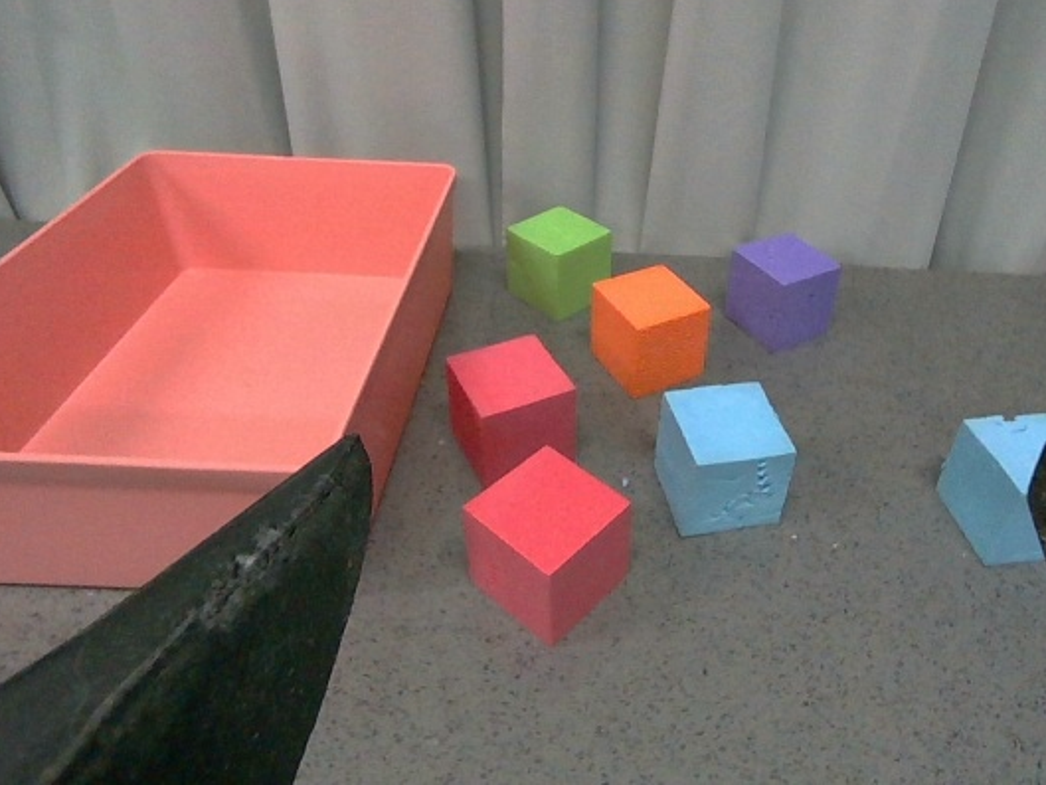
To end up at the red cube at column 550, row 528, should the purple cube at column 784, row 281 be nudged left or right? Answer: Left.
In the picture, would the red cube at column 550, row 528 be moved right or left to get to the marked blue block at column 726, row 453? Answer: Right.
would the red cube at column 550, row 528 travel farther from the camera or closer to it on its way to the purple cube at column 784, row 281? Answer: Farther.
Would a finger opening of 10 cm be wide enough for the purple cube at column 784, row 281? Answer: Yep.
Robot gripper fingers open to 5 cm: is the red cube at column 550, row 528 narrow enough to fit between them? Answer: Nope.
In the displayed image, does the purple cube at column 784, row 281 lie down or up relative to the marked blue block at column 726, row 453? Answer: Up.
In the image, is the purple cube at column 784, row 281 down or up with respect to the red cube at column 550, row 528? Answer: Up.
